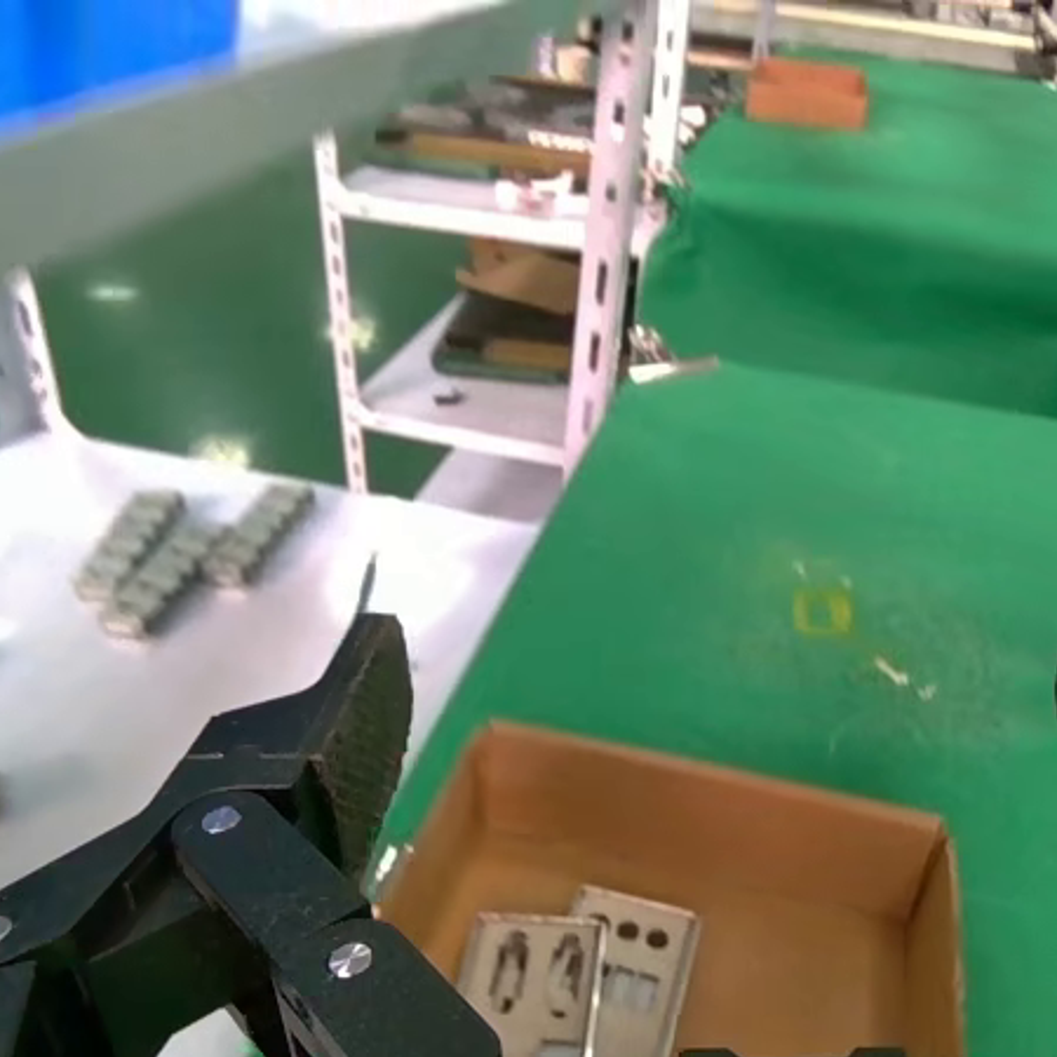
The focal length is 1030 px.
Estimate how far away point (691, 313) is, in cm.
127.4
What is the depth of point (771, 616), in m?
0.536
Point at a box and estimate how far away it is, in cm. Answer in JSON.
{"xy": [799, 92], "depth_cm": 150.8}
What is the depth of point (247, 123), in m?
0.228
